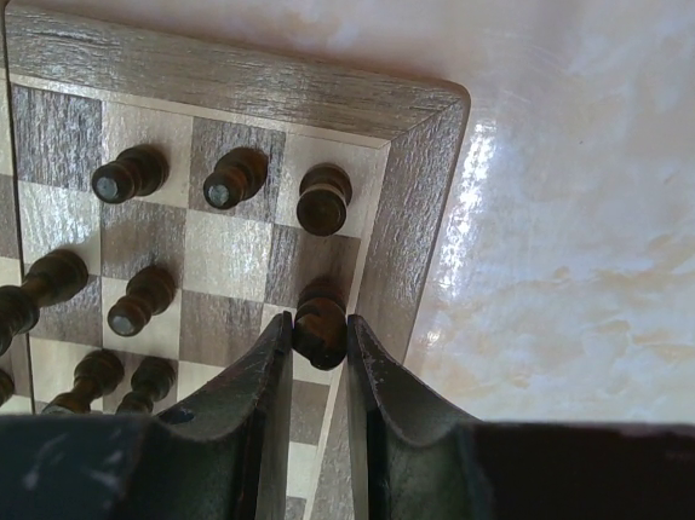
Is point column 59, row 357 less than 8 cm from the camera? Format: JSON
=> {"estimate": false}
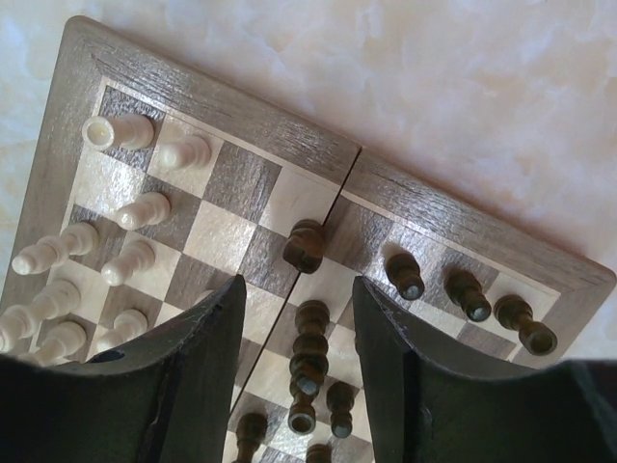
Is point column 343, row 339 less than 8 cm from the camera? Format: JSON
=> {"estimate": false}
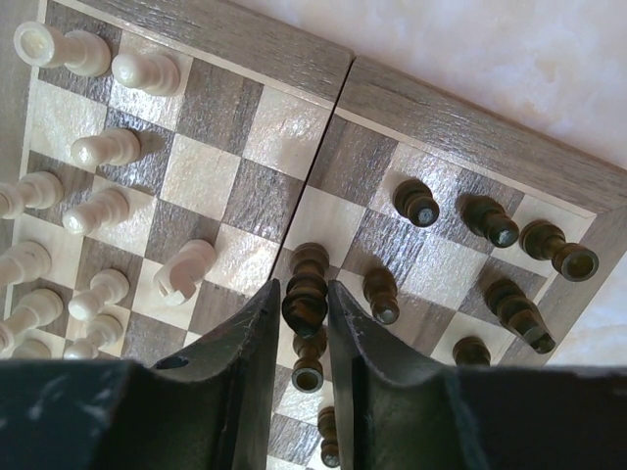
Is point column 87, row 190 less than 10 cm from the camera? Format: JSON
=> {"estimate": false}
